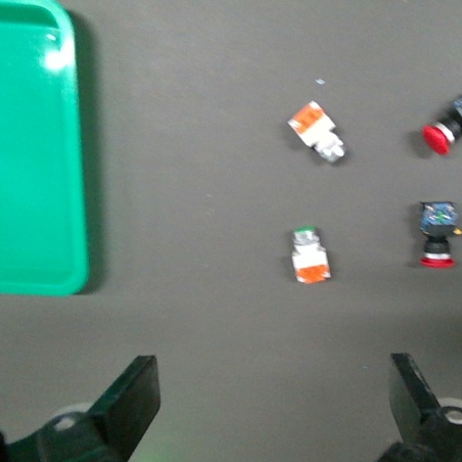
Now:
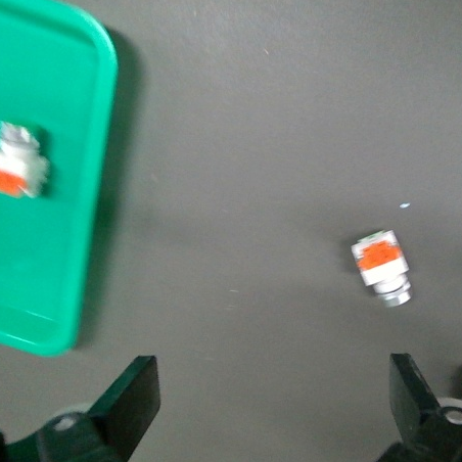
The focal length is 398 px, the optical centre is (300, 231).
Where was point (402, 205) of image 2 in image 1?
[318, 82]
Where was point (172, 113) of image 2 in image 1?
[124, 61]
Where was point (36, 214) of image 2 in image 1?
[35, 177]
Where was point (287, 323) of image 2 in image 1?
[260, 211]
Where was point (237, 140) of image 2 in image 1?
[179, 67]
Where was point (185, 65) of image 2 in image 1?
[125, 21]
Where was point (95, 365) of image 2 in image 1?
[112, 302]
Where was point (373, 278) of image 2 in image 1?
[311, 140]
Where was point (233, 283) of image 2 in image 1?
[207, 189]
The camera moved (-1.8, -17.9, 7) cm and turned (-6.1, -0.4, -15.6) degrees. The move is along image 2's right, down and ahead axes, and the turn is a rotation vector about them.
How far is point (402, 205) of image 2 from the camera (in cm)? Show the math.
In image 1: (318, 82)
Lens distortion: small
Without the rotation = (318, 82) rotated by (6.1, 0.4, 15.6) degrees = (369, 43)
Shift in y = 43 - 205 = -162 px
Pixels from centre = 43 - 231 = -188 px
Depth = (focal length * move down - pixels from centre * move ahead) / shift = (398 * (-17.9) - (-188) * 7) / (-162) = (-7124.2 - (-1316)) / (-162) = -5808.2 / (-162) = 35.9 cm
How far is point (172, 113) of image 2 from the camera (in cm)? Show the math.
In image 1: (124, 61)
Lens distortion: small
Without the rotation = (124, 61) rotated by (6.1, 0.4, 15.6) degrees = (178, -35)
Shift in y = -35 - 113 = -148 px
Pixels from centre = -35 - 231 = -266 px
Depth = (focal length * move down - pixels from centre * move ahead) / shift = (398 * (-17.9) - (-266) * 7) / (-148) = (-7124.2 - (-1862)) / (-148) = -5262.2 / (-148) = 35.6 cm
